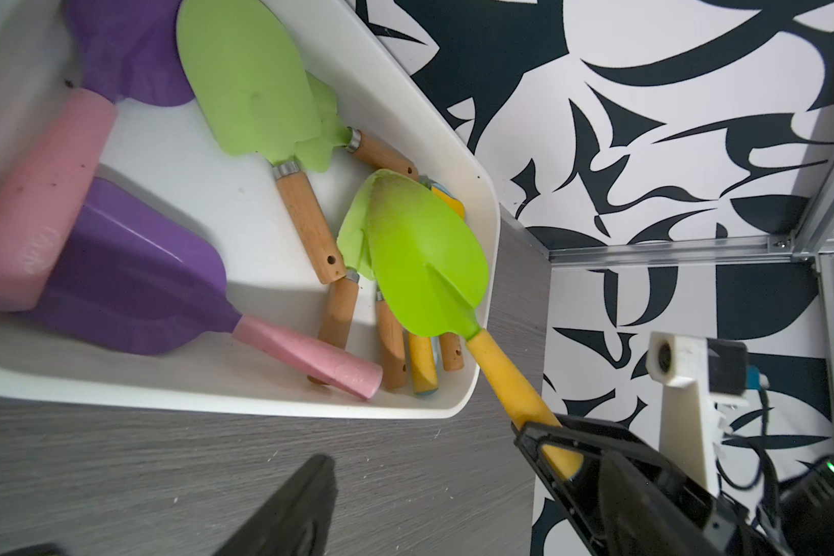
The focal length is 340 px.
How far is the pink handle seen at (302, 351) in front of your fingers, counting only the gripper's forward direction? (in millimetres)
119 millimetres
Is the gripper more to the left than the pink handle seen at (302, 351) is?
No
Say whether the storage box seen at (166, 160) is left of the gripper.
Yes
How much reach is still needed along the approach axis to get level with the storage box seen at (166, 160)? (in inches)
5.8 inches
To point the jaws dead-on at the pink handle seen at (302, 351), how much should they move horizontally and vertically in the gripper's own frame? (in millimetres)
104 millimetres to the left, then 52 millimetres down
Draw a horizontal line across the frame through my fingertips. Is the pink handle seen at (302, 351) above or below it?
Above
